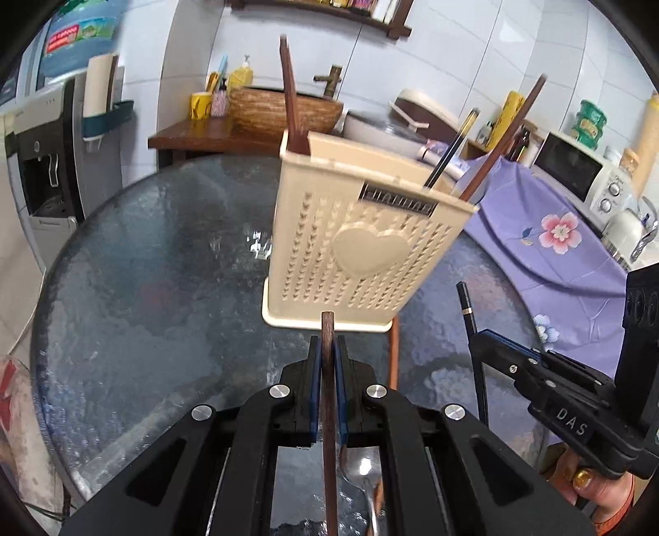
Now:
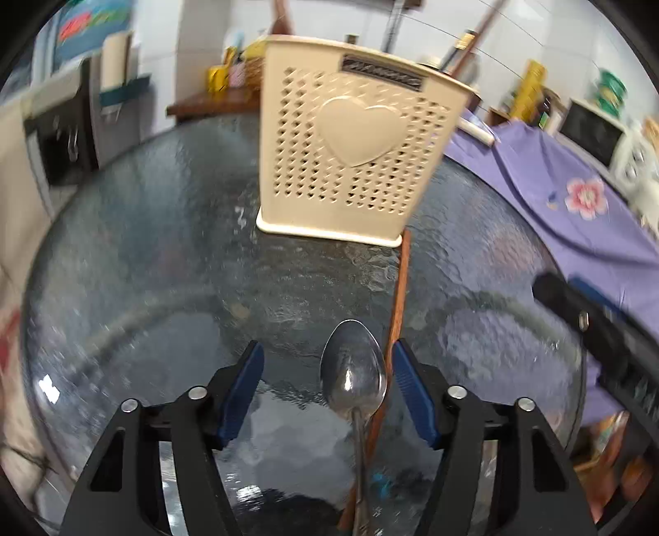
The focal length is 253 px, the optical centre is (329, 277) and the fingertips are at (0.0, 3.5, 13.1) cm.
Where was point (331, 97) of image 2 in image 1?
[346, 224]
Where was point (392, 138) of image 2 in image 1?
[397, 256]
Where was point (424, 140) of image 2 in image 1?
[425, 255]
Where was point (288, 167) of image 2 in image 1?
[298, 278]
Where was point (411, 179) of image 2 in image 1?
[407, 283]
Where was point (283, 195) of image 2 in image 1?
[290, 298]
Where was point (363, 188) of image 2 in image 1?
[365, 292]
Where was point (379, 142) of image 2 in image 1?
[385, 259]
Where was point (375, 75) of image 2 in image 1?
[390, 203]
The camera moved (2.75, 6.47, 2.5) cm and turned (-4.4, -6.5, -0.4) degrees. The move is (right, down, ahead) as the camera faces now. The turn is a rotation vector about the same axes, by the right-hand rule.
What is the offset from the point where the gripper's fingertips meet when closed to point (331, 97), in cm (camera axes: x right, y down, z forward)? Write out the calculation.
Same point in image 1: (346, 224)
Lens distortion: too large to triangulate
Depth ≈ 12.7 cm
Right of the camera ≈ 0.2 cm
Down from the camera ≈ -11.0 cm
From the fingertips = (right, down, depth) - fingertips = (0.2, -11.0, 12.7) - (0.0, 3.5, 13.1) = (0.2, -14.5, -0.4) cm
If I closed now, would that point be between the fingertips? no
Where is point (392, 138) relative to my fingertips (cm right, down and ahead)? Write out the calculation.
Same point in image 1: (397, 256)
Lens distortion: too large to triangulate
Depth ≈ 14.8 cm
Right of the camera ≈ 4.3 cm
Down from the camera ≈ -9.3 cm
From the fingertips = (right, down, depth) - fingertips = (4.3, -9.3, 14.8) - (0.0, 3.5, 13.1) = (4.3, -12.8, 1.7) cm
If I closed now, would that point be between the fingertips? no
